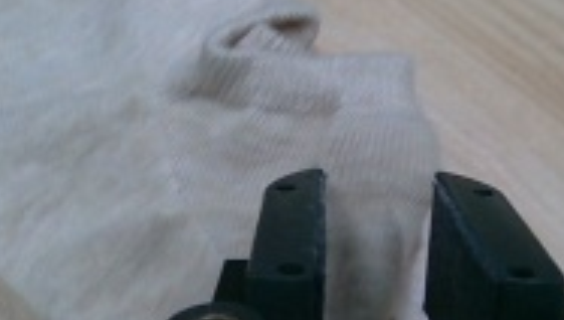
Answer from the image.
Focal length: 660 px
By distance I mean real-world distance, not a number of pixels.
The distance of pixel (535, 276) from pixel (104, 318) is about 6.6 centimetres.
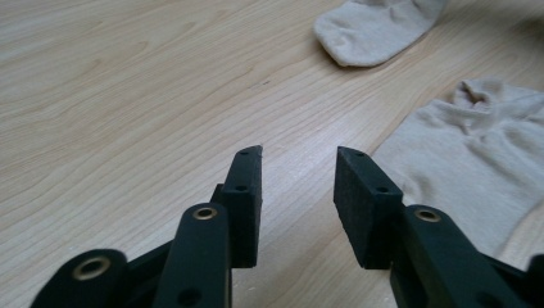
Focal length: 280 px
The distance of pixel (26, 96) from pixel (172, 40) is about 12.1 centimetres.
